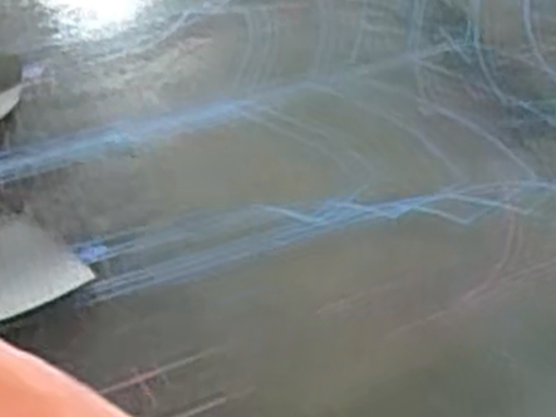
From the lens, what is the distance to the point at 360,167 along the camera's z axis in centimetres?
60.1

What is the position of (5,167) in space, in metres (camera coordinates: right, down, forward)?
(-0.159, -0.026, 0.618)

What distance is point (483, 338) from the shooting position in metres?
0.503

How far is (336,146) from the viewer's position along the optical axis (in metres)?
0.617

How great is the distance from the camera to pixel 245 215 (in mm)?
581

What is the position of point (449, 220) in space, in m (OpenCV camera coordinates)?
(0.098, 0.007, 0.561)

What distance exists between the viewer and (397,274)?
0.536 meters

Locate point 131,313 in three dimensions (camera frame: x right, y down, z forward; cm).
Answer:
(-7.3, 5.2, 52.9)

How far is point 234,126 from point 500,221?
18.6cm

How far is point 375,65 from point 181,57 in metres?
0.135

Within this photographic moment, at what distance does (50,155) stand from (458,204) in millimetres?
249

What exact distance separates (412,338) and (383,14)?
0.291 meters

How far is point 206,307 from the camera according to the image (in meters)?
0.528

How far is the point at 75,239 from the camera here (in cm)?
58.0

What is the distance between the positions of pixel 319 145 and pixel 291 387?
0.175 meters

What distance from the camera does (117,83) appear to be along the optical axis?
0.673 meters

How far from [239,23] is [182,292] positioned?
9.78 inches

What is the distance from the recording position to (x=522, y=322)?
507 mm
